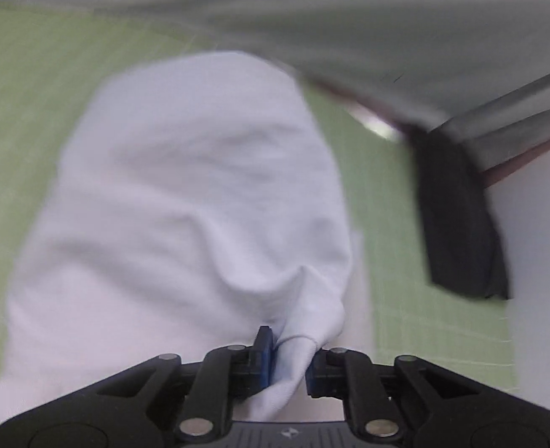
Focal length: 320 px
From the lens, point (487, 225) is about 45.6 centimeters away.
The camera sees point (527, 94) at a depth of 40.7 centimeters.
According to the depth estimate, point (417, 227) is 40.3 centimeters from the camera.
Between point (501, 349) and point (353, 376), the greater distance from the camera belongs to point (501, 349).
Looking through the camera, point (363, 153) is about 42.9 centimeters away.
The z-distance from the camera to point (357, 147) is 43.0 centimeters.
